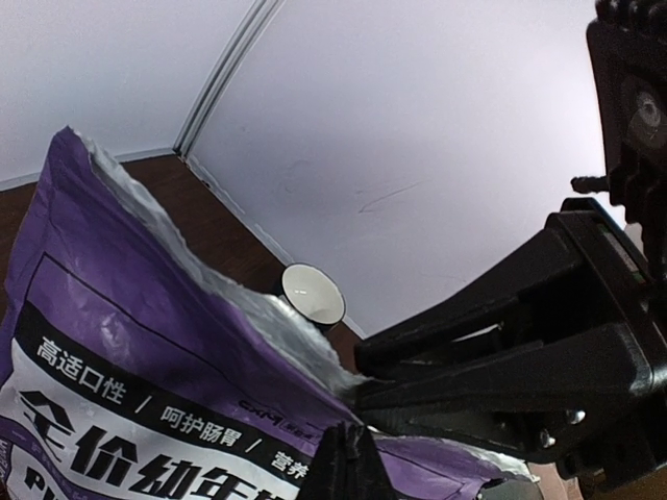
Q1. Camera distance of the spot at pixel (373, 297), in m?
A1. Roughly 0.65 m.

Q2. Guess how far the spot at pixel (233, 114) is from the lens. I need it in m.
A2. Roughly 0.62 m.

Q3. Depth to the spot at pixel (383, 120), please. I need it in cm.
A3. Roughly 54 cm from the viewpoint.

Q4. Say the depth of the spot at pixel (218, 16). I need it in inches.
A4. Roughly 19 in.

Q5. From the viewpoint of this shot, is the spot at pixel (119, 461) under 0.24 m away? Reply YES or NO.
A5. YES.

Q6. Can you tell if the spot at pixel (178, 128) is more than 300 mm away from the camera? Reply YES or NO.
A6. YES.

